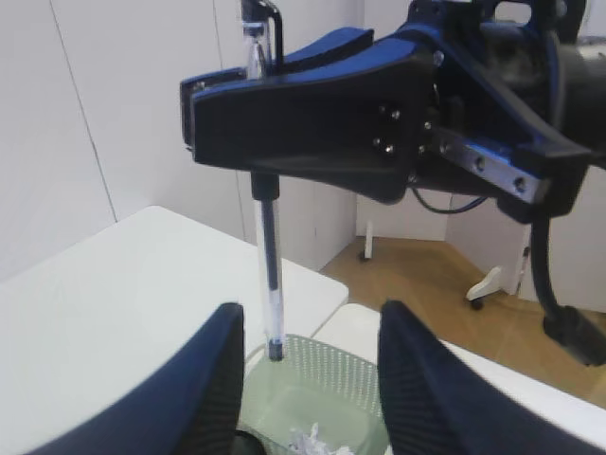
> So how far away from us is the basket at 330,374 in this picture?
approx. 0.670m
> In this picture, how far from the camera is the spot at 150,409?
approx. 0.072m
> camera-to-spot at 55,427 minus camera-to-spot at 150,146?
approx. -0.467m
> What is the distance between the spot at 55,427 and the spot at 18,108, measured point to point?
approx. 0.562m
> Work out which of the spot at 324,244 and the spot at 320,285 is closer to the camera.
the spot at 320,285
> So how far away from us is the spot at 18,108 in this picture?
approx. 0.864m
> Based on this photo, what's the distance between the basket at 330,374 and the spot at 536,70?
approx. 0.577m
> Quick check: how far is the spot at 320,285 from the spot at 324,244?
approx. 1.138m
